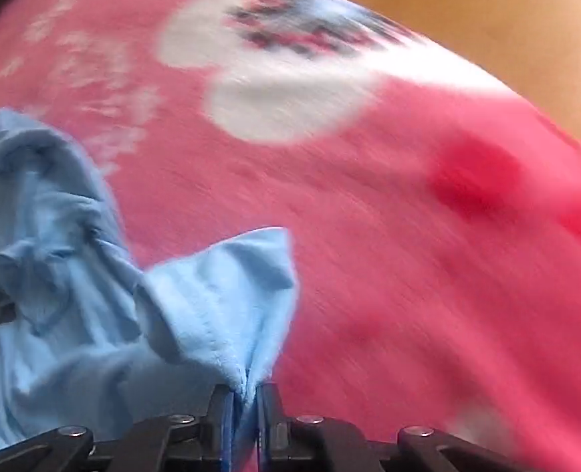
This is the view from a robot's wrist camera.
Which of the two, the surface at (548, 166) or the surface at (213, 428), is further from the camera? the surface at (548, 166)
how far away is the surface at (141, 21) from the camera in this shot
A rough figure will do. 16 in
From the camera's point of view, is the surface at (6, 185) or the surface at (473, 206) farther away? the surface at (6, 185)
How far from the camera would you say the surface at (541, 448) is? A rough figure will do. 7 in
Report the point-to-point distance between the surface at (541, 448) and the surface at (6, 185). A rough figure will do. 16 in
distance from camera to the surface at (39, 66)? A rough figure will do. 18 in
